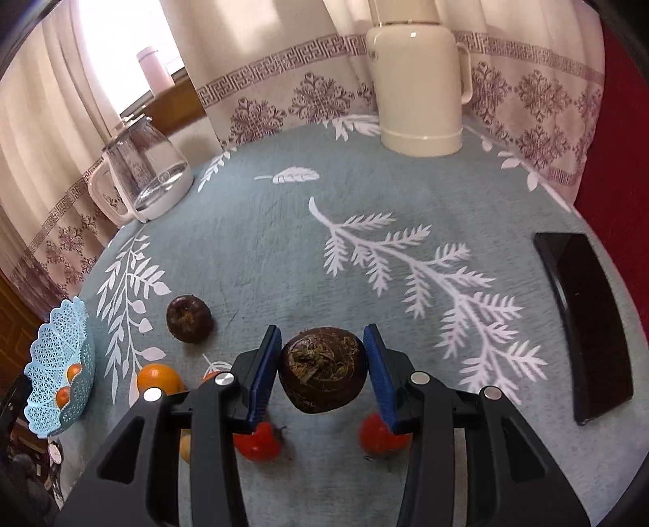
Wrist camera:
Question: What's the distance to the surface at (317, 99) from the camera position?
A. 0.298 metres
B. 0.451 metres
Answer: B

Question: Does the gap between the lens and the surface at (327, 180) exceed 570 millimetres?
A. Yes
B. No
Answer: B

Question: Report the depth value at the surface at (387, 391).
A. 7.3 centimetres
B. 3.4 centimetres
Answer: A

